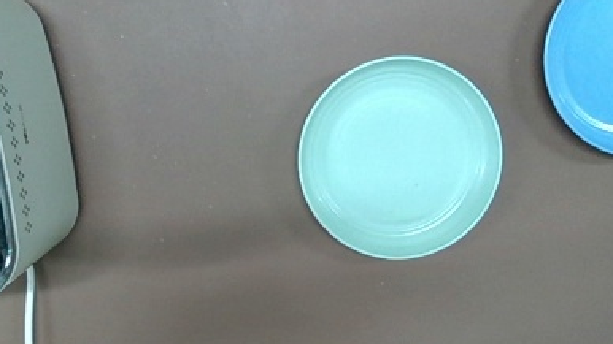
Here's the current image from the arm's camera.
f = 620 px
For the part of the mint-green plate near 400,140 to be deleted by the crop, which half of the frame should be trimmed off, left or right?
Right.
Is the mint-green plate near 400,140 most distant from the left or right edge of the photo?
Left.
